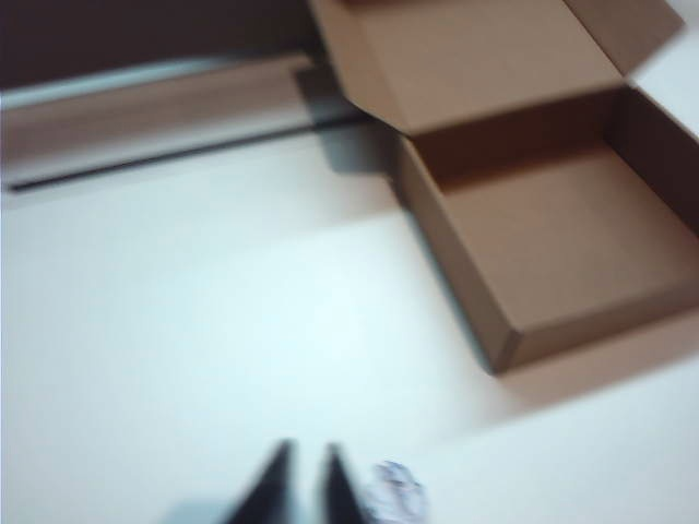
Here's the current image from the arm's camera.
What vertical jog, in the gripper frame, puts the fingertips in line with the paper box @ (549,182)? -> 2.7 inches down.
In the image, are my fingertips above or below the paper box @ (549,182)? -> Below.
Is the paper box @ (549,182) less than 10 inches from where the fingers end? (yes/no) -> No.
